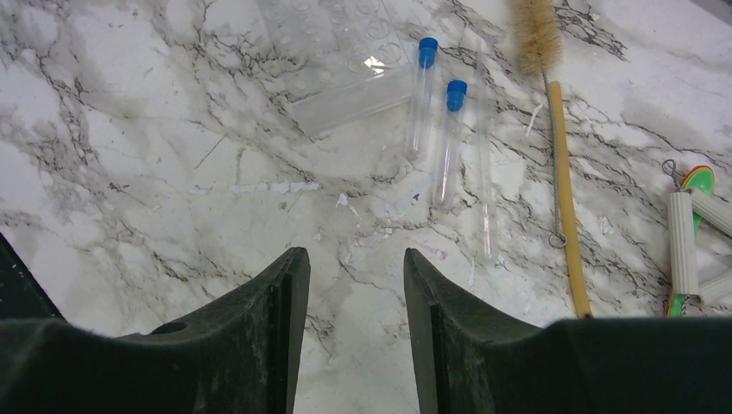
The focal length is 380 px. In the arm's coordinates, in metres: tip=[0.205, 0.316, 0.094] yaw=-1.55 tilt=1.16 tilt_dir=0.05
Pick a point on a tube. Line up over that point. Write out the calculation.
Tube: at (428, 43)
Spot straight below the gripper: (368, 277)
Offset right in the image ≈ 0.042 m
Offset up in the image ≈ 0.151 m
Image right, in the arm's axes = (cos(yaw), sin(yaw)) = (cos(-1.55), sin(-1.55)) = (0.021, -1.000)
Image up, in the arm's axes = (-sin(yaw), cos(yaw)) = (1.000, 0.021)
Move = offset right · image right + offset up · image up = 0.042 · (0.021, -1.000) + 0.151 · (1.000, 0.021) = (0.152, -0.039) m
Goal = tip + move = (0.205, 0.316) + (0.152, -0.039) = (0.357, 0.277) m
Length of the move = √(0.152² + (-0.039)²) = 0.157 m
Lined up to begin with (within 0.02 m)? 0.157 ≥ 0.02, so no
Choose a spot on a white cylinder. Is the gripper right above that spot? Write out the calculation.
White cylinder: at (684, 279)
Spot straight below the gripper: (368, 277)
Offset right in the image ≈ 0.168 m
Offset up in the image ≈ -0.005 m
Image right, in the arm's axes = (cos(yaw), sin(yaw)) = (cos(-1.55), sin(-1.55)) = (0.021, -1.000)
Image up, in the arm's axes = (-sin(yaw), cos(yaw)) = (1.000, 0.021)
Move = offset right · image right + offset up · image up = 0.168 · (0.021, -1.000) + (-0.005) · (1.000, 0.021) = (-0.001, -0.168) m
Goal = tip + move = (0.205, 0.316) + (-0.001, -0.168) = (0.204, 0.148) m
Length of the move = √((-0.001)² + (-0.168)²) = 0.168 m
Lined up (within 0.02 m)? 0.168 ≥ 0.02, so no
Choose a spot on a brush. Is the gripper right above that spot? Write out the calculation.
Brush: at (537, 26)
Spot straight below the gripper: (368, 277)
Offset right in the image ≈ 0.112 m
Offset up in the image ≈ 0.156 m
Image right, in the arm's axes = (cos(yaw), sin(yaw)) = (cos(-1.55), sin(-1.55)) = (0.021, -1.000)
Image up, in the arm's axes = (-sin(yaw), cos(yaw)) = (1.000, 0.021)
Move = offset right · image right + offset up · image up = 0.112 · (0.021, -1.000) + 0.156 · (1.000, 0.021) = (0.158, -0.109) m
Goal = tip + move = (0.205, 0.316) + (0.158, -0.109) = (0.363, 0.207) m
Length of the move = √(0.158² + (-0.109)²) = 0.192 m
Lined up (within 0.02 m)? 0.192 ≥ 0.02, so no
